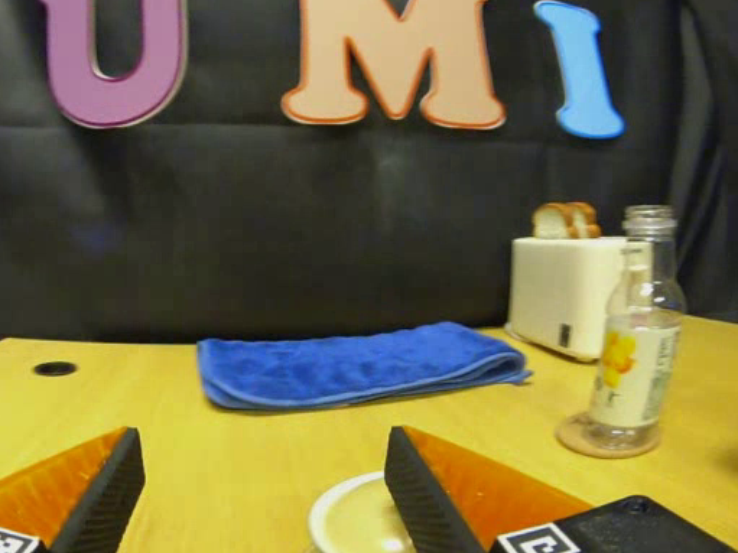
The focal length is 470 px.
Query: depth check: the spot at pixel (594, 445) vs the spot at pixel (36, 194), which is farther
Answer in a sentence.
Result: Between the spot at pixel (594, 445) and the spot at pixel (36, 194), the more distant from the lens is the spot at pixel (36, 194).
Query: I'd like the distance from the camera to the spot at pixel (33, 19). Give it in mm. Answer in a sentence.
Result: From where the picture was taken, the spot at pixel (33, 19) is about 433 mm away.
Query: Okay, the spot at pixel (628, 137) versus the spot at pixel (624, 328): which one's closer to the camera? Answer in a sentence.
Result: Looking at the spot at pixel (628, 137) and the spot at pixel (624, 328), the camera sits closer to the spot at pixel (624, 328).
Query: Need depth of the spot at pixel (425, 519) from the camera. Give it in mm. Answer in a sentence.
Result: The estimated depth of the spot at pixel (425, 519) from the camera is 105 mm.
